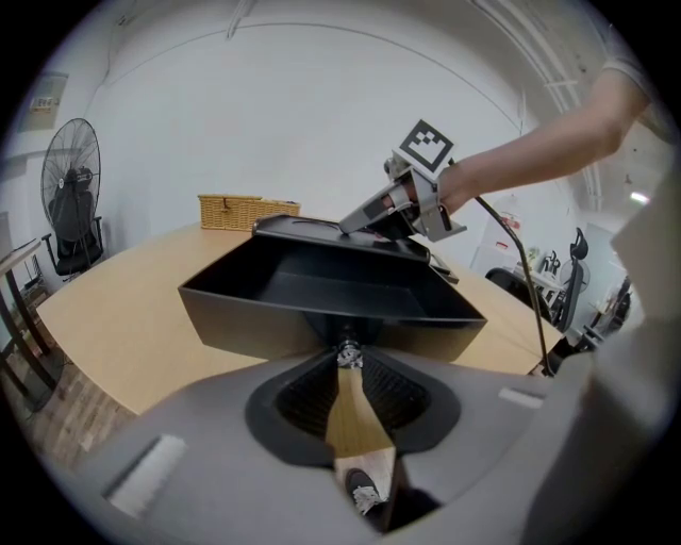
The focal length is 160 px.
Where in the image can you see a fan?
(70, 202)

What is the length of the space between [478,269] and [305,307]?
5.460 feet

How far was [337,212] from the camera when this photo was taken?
947 mm

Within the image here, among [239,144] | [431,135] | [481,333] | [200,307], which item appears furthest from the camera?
[239,144]

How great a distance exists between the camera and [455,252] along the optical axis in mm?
1185

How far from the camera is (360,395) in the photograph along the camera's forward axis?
10.0 cm

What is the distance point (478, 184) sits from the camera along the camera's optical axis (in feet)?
0.516

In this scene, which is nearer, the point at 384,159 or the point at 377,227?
the point at 377,227

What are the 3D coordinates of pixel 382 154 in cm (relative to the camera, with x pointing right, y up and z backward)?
(24.0, 69.3, -82.2)

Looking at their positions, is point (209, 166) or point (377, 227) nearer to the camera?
point (377, 227)

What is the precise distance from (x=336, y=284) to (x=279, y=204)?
32.7cm

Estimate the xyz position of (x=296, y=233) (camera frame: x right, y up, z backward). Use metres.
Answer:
(-0.058, 0.047, -0.195)

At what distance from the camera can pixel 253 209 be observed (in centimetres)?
40.2

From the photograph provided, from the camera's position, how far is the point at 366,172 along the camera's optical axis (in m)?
0.862

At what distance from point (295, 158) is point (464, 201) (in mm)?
918

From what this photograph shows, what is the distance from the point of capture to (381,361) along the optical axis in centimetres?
8.9

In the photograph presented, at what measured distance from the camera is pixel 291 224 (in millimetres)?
240

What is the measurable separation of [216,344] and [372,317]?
128 millimetres
